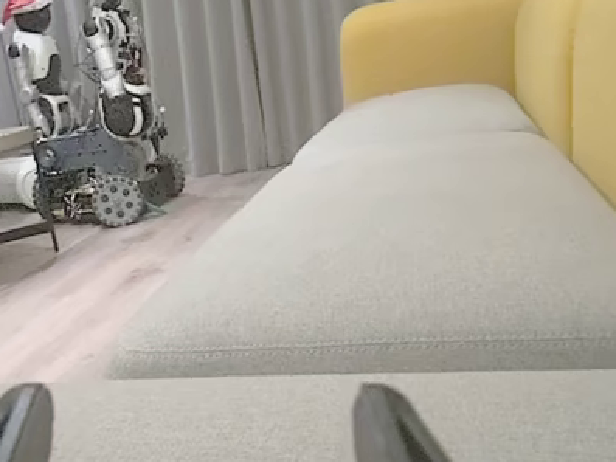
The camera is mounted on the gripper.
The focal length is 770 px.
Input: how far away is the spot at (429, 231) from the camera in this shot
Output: 880 millimeters
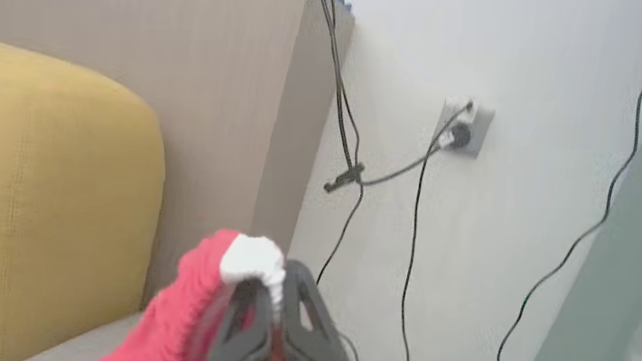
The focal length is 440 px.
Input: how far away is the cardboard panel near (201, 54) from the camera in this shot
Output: 725 millimeters
